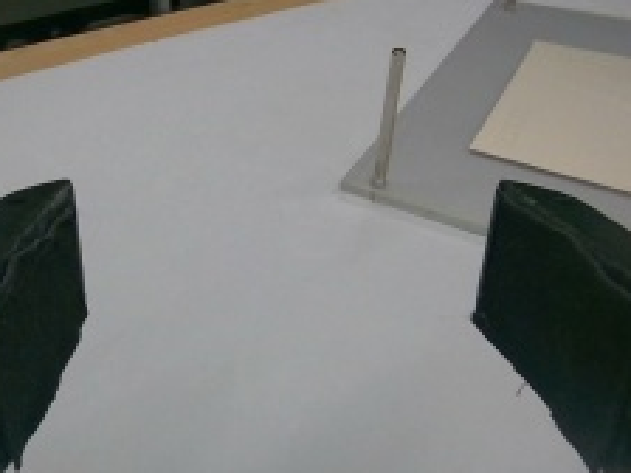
Question: Quick one: depth of the point at (297, 457) in cm? Round it. Format: JSON
Answer: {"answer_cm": 18}

Question: Who's closer to the camera, the plate @ (438, 147) or the point at (443, 406)? Format: JSON
Answer: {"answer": "point at (443, 406)"}

Question: Where along the depth axis is the point at (176, 161), counting from the camera in cm? Round it. Format: JSON
Answer: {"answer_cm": 31}

Question: Which one's further back, the point at (612, 46) or the point at (384, 299)? Format: JSON
Answer: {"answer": "point at (612, 46)"}

Question: How far does the point at (164, 423) lie from the point of view of this shot in cm? Round it. Format: JSON
Answer: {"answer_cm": 19}

Question: What is the true 3D distance from the plate @ (438, 147) to the point at (443, 406) in cm? Round it. Format: JSON
Answer: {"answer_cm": 17}

